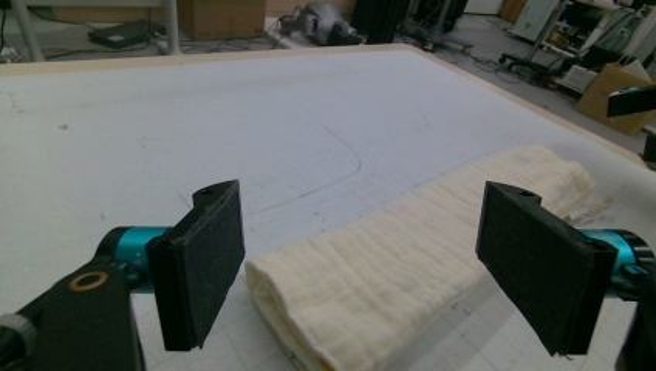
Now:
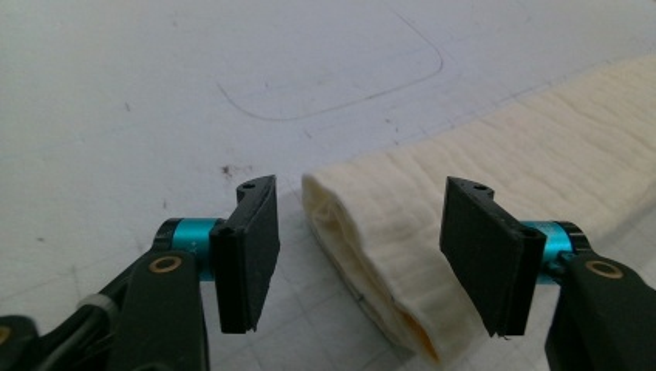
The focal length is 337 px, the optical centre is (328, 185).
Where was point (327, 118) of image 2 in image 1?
[267, 214]
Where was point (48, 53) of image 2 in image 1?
[35, 177]
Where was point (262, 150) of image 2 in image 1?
hidden
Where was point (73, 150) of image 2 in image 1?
[55, 256]
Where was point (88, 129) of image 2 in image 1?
[69, 237]
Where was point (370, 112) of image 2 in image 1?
[302, 207]
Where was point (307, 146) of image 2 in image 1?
[251, 238]
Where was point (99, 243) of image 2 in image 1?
hidden
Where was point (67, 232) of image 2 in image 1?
hidden
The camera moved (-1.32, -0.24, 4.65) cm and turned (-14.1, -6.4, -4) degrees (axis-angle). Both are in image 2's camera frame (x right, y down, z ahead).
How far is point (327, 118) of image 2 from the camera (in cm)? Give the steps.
Same point in image 1: (267, 214)
Lens distortion: small
With the camera's turn undone = (267, 214) rotated by (14.1, 6.4, 4) degrees = (306, 128)
Disparity in x = 306 - 327 = -21 px
Pixels from centre = 306 - 328 = -22 px
Depth = (focal length * move right - pixels from centre * move ahead) / disparity = (337 * (-1.32) - (-22) * 4.65) / (-21) = (-444.84 - (-102.3)) / (-21) = -342.54 / (-21) = 16.3 cm
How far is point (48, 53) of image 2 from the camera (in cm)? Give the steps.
Same point in image 1: (35, 177)
Lens distortion: small
With the camera's turn undone = (35, 177) rotated by (14.1, 6.4, 4) degrees = (89, 77)
Disparity in x = 89 - 48 = 41 px
Pixels from centre = 89 - 328 = -239 px
Depth = (focal length * move right - pixels from centre * move ahead) / disparity = (337 * (-1.32) - (-239) * 4.65) / 41 = (-444.84 - (-1111.35)) / 41 = 666.51 / 41 = 16.3 cm
